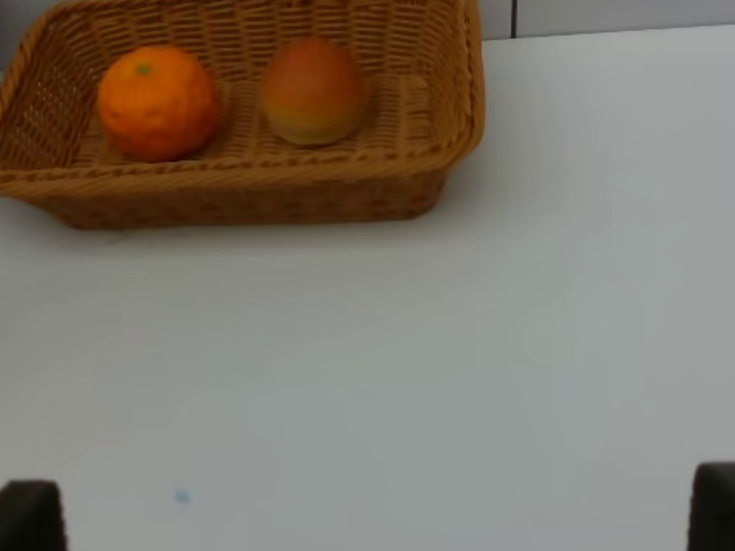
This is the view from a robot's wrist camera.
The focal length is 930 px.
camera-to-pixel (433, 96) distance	22.4 inches
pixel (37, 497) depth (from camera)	4.3 inches
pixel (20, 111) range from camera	21.1 inches
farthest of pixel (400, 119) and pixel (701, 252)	pixel (400, 119)
